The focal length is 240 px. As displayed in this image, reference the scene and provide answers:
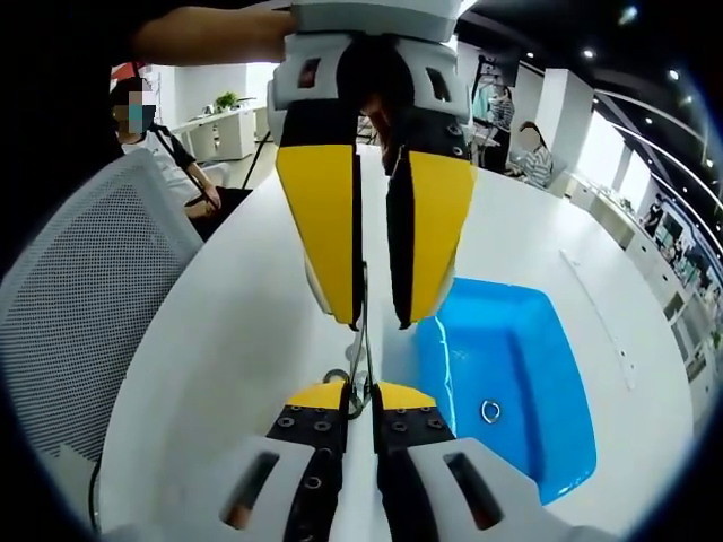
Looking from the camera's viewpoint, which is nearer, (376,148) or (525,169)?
(376,148)

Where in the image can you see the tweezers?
[362,326]

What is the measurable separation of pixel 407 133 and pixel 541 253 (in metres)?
0.391

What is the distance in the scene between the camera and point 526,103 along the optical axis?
97.10 inches

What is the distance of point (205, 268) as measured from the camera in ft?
0.725

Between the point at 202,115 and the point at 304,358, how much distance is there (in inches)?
153.35

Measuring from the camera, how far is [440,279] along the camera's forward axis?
64mm

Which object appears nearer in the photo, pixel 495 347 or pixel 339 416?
pixel 339 416

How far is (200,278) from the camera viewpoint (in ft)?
0.688

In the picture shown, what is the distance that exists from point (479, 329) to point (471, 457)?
16.6 cm

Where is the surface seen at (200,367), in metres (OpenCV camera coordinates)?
(-0.126, 0.072, 0.145)

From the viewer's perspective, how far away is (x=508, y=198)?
0.498 meters

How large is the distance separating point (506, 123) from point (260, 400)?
7.643 feet

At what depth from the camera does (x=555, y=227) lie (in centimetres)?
42.7

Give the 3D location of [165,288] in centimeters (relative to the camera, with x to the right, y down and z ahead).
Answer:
(-22.8, 1.5, 20.6)

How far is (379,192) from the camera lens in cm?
39.3

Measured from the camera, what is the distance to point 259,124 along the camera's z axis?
307.0 cm
